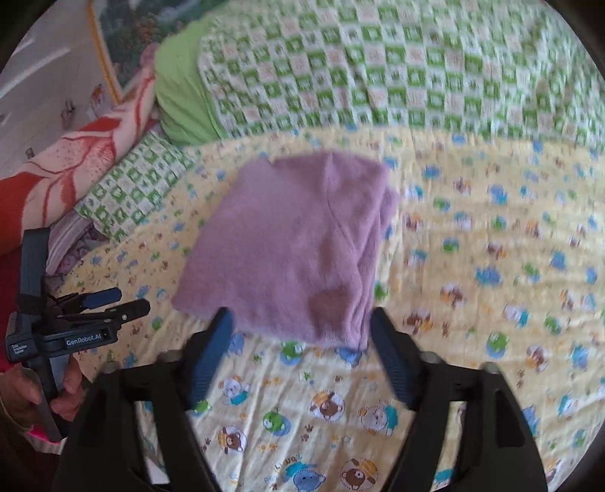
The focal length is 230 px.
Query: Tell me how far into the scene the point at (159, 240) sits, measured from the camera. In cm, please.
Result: 43.3 centimetres
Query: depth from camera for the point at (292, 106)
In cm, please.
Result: 46.8 centimetres
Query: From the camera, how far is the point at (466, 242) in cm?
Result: 23.6 centimetres
